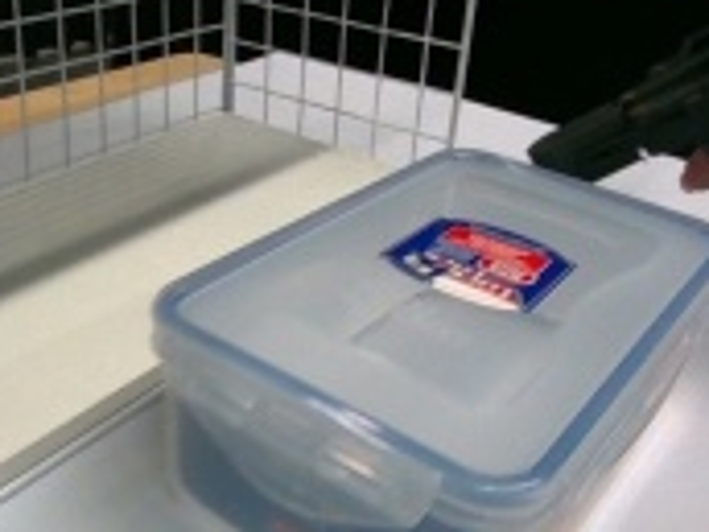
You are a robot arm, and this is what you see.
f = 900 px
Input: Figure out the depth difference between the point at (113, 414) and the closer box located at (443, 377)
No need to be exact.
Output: roughly 3 in
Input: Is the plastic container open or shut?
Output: The plastic container is shut, with its lid on.
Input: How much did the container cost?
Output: I can't tell what the container cost from the photo.
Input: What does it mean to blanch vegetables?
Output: Boil briefly, then chill in ice water
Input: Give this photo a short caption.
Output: Clear plastic container beside a wire grid
